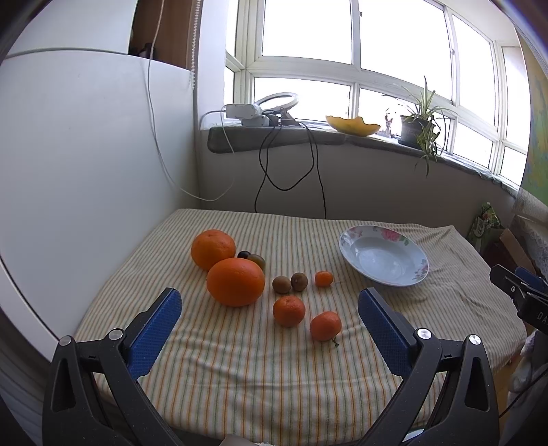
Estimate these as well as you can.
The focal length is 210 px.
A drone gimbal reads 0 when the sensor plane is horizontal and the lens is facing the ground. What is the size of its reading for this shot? 61 deg
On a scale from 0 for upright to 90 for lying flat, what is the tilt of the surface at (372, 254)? 83 deg
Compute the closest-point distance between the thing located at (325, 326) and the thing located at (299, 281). 70 mm
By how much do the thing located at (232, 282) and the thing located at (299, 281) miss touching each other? 47 mm
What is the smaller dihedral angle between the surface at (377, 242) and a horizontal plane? 27 deg
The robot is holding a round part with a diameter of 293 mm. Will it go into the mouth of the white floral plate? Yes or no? No
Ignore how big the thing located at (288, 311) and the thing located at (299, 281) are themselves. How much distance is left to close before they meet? 41 mm
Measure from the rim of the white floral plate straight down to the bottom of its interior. 27 mm
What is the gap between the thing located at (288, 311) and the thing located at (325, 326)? 13 mm
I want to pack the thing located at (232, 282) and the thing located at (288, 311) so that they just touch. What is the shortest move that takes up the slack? 23 mm
